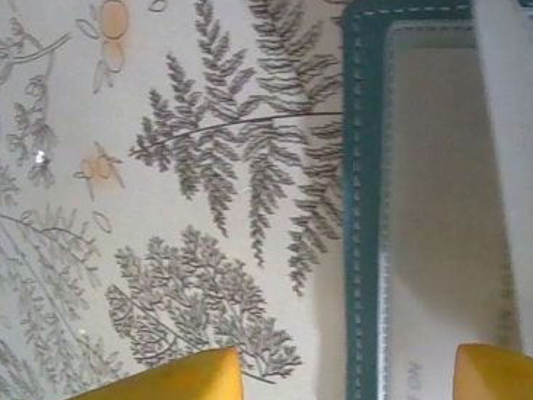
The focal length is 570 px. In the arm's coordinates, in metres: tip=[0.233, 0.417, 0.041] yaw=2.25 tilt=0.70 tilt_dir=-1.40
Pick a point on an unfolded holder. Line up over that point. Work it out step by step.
Unfolded holder: at (364, 247)
Where the gripper would land: (422, 324)
Gap right in the image ≈ -0.014 m
Gap up in the image ≈ 0.013 m
Image right, in the arm's axes = (cos(yaw), sin(yaw)) = (cos(2.25), sin(2.25)) = (-0.628, 0.778)
Image up, in the arm's axes = (-sin(yaw), cos(yaw)) = (-0.778, -0.628)
Move = gap right × image right + gap up × image up = -0.014 × (-0.628, 0.778) + 0.013 × (-0.778, -0.628) = (-0.001, -0.019) m
New position = tip + move = (0.233, 0.417) + (-0.001, -0.019) = (0.232, 0.398) m
Length of the move = √((-0.001)² + (-0.019)²) = 0.019 m
Lined up before moving (within 0.02 m)? 0.019 < 0.02, so yes
